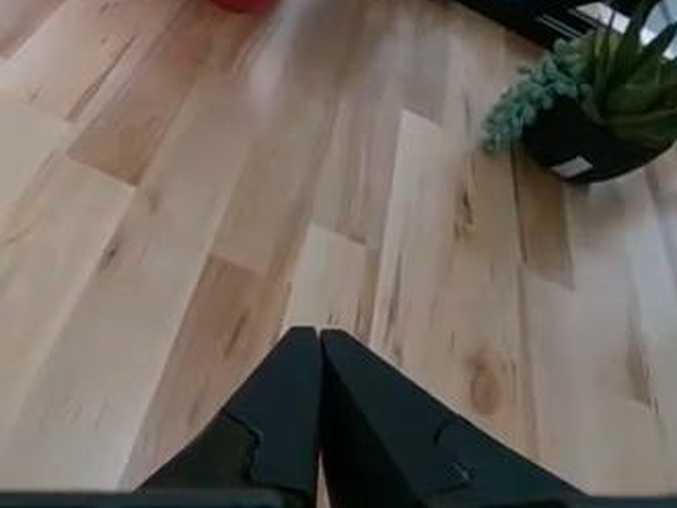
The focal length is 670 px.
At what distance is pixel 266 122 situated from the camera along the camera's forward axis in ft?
1.29

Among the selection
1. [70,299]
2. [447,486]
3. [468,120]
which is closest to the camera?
[447,486]

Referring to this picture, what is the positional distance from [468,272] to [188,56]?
21.0cm

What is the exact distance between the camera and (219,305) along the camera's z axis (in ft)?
0.98

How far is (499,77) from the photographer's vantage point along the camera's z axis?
563 mm

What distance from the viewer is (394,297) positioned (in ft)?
1.16

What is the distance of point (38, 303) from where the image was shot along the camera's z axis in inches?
10.22

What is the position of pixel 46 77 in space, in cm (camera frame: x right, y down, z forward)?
(-15.3, -9.3, 33.3)

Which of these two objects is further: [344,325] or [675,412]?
[675,412]

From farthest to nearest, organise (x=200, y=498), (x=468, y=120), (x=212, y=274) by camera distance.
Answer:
(x=468, y=120)
(x=212, y=274)
(x=200, y=498)

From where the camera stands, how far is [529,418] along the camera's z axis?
0.35 m

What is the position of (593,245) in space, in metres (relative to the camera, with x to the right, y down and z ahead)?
(0.171, -0.006, 0.471)

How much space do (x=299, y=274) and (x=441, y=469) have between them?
27.2 centimetres

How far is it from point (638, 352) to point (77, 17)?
1.278 ft

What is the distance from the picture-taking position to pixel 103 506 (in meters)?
0.03

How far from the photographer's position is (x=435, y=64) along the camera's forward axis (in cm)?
52.7

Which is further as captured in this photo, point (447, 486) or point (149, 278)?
point (149, 278)

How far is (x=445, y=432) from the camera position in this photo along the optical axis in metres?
0.07

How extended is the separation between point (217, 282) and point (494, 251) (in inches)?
7.37

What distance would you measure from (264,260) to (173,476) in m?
0.27

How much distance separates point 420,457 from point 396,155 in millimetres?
377

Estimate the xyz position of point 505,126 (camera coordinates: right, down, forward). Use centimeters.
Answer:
(11.6, -9.0, 48.4)

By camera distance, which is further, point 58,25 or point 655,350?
point 655,350
